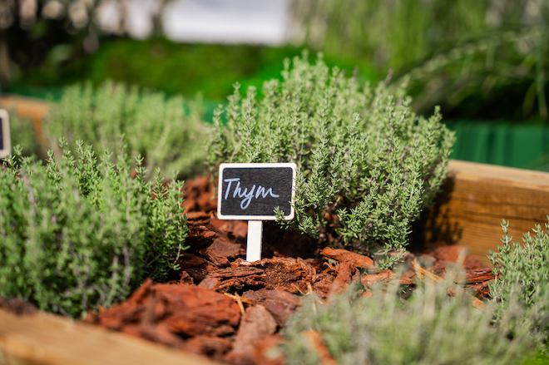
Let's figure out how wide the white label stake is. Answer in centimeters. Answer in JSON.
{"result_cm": 1.3}
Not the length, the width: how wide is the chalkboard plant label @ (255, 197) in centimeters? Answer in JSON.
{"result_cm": 7.1}
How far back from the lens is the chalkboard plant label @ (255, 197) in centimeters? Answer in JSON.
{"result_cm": 39.5}
